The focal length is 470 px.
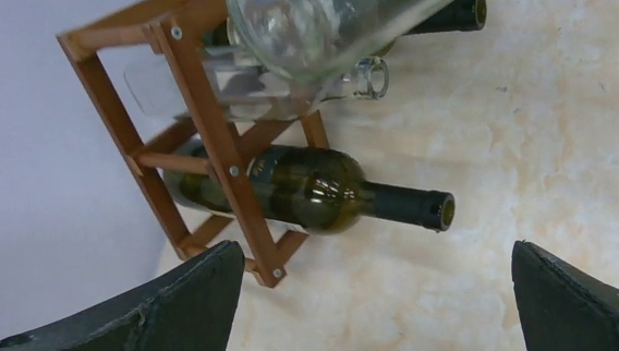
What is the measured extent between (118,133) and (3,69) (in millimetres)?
161

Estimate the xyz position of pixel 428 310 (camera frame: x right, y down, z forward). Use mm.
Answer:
(107, 120, 406)

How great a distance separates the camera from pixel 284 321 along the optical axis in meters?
0.51

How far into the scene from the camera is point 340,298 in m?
0.47

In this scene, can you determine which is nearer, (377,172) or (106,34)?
(106,34)

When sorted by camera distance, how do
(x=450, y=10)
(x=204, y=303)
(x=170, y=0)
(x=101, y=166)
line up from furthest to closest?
1. (x=101, y=166)
2. (x=170, y=0)
3. (x=450, y=10)
4. (x=204, y=303)

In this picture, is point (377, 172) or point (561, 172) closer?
point (561, 172)

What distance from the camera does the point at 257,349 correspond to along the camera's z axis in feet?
1.71

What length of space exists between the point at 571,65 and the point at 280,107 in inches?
9.51

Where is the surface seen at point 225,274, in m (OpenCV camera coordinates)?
(-0.023, 0.028, 0.136)

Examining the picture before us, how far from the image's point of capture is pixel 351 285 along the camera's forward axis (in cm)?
46.1

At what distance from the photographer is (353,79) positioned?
1.073 ft

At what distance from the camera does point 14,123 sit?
511 mm

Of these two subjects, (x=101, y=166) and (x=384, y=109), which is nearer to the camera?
(x=384, y=109)

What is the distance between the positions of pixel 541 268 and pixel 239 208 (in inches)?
11.16

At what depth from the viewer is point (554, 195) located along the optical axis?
0.36 metres

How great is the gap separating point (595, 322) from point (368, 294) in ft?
1.22

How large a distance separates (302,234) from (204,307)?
0.33 m

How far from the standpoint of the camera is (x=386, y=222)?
1.477 feet

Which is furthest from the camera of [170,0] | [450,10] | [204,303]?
[170,0]

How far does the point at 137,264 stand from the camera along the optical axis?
0.65 metres

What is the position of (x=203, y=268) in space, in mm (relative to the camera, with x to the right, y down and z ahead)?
(-26, 23, 120)
